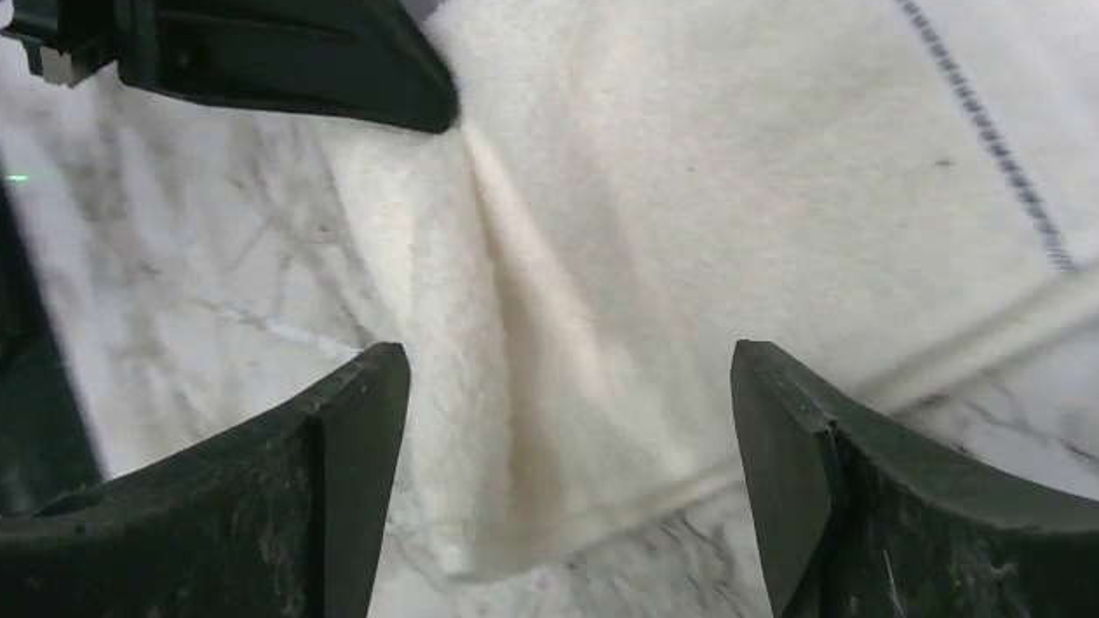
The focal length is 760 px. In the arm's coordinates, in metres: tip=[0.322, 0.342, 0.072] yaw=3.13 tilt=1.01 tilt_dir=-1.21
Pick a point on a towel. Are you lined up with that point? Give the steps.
Towel: pixel (901, 91)
Where the gripper would land if it went straight down: (680, 339)
Error right in the image ≈ 0.054 m
Error up in the image ≈ 0.060 m
Image right, in the arm's axes = (cos(yaw), sin(yaw)) = (cos(3.13), sin(3.13)) = (-1.000, 0.012)
Image up, in the arm's axes = (-sin(yaw), cos(yaw)) = (-0.012, -1.000)
Move = error right × image right + error up × image up = 0.054 × (-1.000, 0.012) + 0.060 × (-0.012, -1.000) = (-0.055, -0.059) m
New position = tip + move = (0.322, 0.342) + (-0.055, -0.059) = (0.267, 0.283) m
Distance to move = √((-0.055)² + (-0.059)²) = 0.081 m
Lined up (within 0.02 m)? 0.081 ≥ 0.02, so no
